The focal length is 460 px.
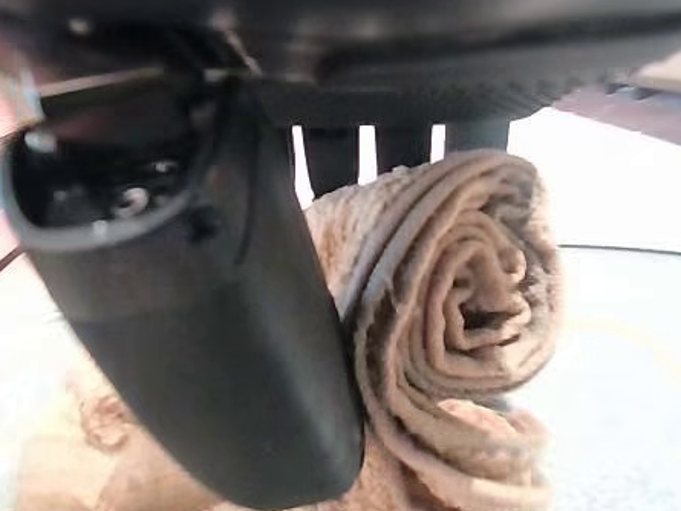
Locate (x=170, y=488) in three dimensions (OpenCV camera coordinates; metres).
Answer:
(-0.048, 0.066, 0.134)

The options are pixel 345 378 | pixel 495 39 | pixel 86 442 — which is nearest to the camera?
pixel 495 39

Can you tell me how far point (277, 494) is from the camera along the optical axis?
3.07 inches

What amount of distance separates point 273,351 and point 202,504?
0.093 metres

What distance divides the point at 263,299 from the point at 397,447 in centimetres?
3.6

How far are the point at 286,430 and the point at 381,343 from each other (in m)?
0.020

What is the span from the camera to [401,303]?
0.238 feet

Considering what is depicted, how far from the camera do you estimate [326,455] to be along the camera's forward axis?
0.075 m

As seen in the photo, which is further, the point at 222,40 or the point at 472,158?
the point at 472,158

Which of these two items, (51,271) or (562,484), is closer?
(51,271)

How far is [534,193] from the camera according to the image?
0.082 m

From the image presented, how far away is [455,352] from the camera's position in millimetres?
80

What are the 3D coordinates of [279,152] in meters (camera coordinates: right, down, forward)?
(-0.009, -0.015, 0.065)

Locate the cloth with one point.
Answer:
[458,317]

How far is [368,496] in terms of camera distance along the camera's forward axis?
96mm

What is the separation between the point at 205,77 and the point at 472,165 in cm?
4.4

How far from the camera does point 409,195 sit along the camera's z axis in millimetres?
76

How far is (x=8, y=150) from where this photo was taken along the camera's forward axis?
2.39 inches
